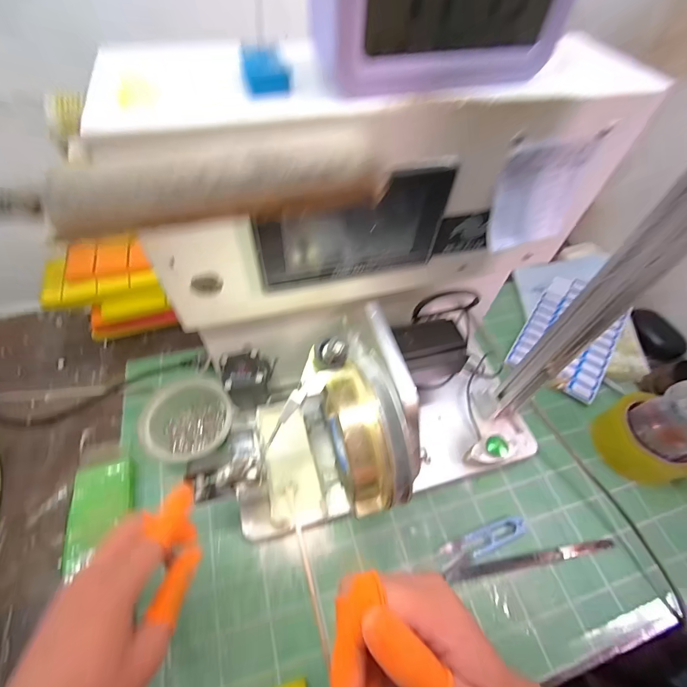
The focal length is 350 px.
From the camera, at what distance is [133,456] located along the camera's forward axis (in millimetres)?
410

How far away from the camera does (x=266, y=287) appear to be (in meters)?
0.267

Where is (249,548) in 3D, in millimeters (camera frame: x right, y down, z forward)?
(-97, 211, 365)

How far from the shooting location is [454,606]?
19.6cm

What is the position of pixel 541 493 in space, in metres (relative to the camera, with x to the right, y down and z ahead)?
(0.227, 0.172, 0.408)

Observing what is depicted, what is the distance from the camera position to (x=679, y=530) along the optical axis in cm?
39.2

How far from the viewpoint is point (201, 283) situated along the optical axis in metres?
0.253

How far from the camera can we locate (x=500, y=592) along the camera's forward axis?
1.170 feet

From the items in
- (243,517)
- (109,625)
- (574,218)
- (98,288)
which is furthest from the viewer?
(98,288)

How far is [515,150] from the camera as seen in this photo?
23.4 cm

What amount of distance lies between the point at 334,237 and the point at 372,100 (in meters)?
0.083

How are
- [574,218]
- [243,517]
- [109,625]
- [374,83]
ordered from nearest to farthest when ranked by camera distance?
1. [374,83]
2. [109,625]
3. [574,218]
4. [243,517]

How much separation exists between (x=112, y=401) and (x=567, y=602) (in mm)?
558

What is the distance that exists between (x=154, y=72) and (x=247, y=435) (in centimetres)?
26.0

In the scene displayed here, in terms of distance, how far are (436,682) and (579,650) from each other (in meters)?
0.273

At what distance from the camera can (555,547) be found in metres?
0.379

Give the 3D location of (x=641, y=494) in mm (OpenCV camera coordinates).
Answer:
(344, 174, 409)

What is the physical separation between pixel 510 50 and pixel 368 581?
0.310m

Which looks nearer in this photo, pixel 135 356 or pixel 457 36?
pixel 457 36

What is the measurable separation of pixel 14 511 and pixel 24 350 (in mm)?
223

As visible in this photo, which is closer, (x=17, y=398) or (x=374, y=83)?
(x=374, y=83)

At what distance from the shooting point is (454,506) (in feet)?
1.310
